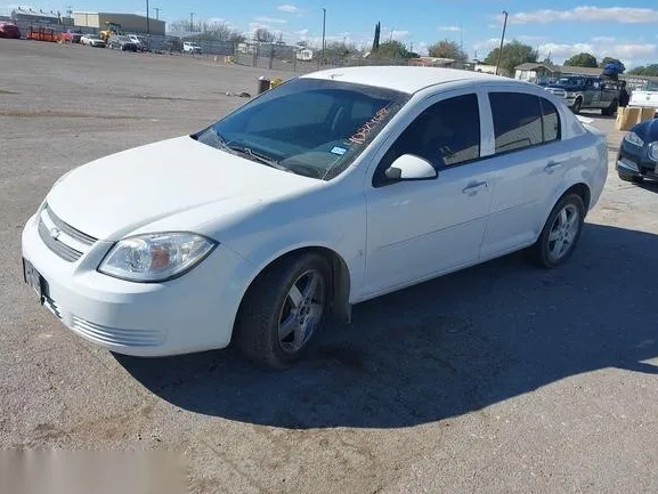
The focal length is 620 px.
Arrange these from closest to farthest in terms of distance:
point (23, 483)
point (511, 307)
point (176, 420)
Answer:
1. point (23, 483)
2. point (176, 420)
3. point (511, 307)

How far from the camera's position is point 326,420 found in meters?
3.22

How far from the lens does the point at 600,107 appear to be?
26100 mm

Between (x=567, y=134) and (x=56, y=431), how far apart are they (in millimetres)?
4737

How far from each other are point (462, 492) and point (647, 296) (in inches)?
135

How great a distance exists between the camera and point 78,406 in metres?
3.11

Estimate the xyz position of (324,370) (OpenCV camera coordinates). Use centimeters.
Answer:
(-3, 73, 370)

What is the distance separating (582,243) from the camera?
668 cm

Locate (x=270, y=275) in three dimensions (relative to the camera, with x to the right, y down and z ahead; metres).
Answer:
(-0.32, 0.16, 3.37)

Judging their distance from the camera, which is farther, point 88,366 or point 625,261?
point 625,261

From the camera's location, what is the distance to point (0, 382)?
3227mm

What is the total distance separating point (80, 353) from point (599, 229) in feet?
19.5

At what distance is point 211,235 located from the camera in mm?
3079

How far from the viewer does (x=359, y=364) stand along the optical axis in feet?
12.4

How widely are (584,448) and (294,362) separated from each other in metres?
1.62

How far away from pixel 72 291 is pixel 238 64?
59023mm

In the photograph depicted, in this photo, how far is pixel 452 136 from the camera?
440 cm

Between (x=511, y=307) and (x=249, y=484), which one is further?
(x=511, y=307)

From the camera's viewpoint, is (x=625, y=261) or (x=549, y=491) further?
(x=625, y=261)

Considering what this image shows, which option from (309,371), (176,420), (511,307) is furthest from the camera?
(511,307)

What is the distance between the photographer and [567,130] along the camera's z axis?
560 cm

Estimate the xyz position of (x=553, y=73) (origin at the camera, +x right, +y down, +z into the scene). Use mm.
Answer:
(19228, -14846, 53294)

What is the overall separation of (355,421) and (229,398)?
68 cm
